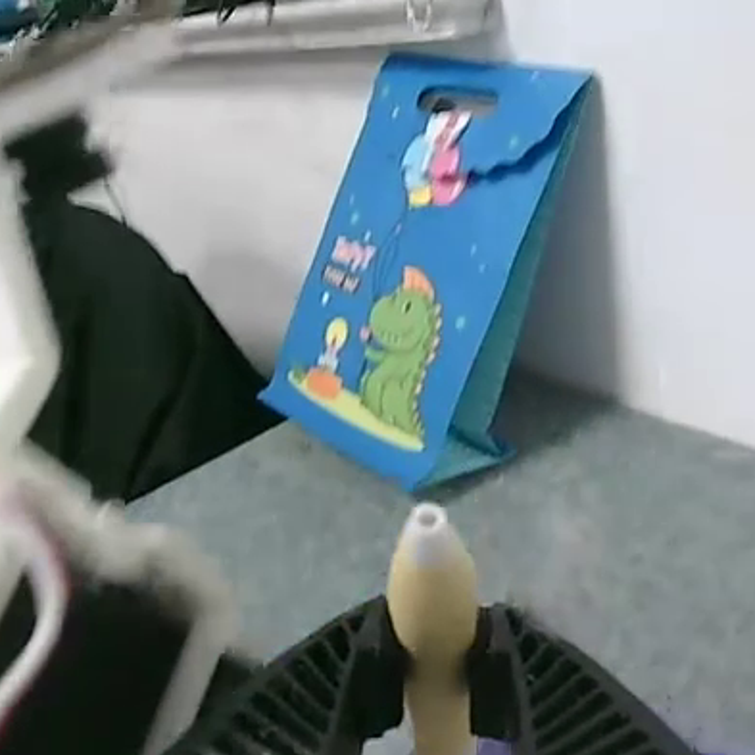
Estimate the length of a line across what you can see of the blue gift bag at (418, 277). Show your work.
Actual span ≈ 29.1 cm
Opposite edges: (374, 470), (468, 62)
Span in the image = √((468 − 374)² + (470 − 62)²) = 419 px
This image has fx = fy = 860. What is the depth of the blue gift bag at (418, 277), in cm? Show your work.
Depth = focal length × actual span / span in the image = 860 × 29.1 / 419 = 59.7 cm
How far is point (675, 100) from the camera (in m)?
0.47
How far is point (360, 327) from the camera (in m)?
0.63
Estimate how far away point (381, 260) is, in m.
0.63
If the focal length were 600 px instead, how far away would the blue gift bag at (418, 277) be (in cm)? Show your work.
Depth = focal length × actual span / span in the image = 600 × 29.1 / 419 = 41.7 cm
